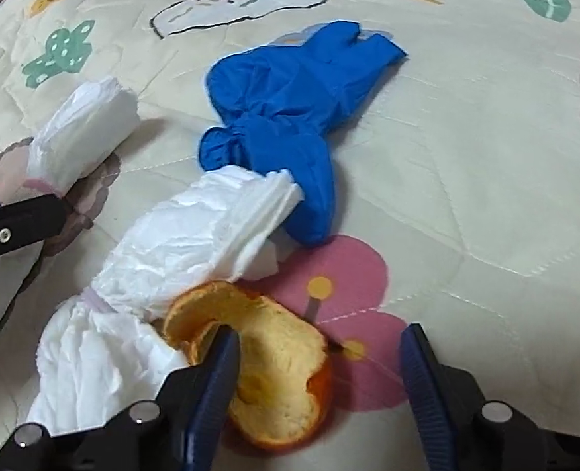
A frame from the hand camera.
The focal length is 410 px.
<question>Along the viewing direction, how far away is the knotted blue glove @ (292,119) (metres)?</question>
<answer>0.170 m</answer>
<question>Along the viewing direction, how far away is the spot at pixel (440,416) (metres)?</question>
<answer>0.076 m</answer>
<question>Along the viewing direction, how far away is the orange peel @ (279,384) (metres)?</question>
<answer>0.107 m</answer>
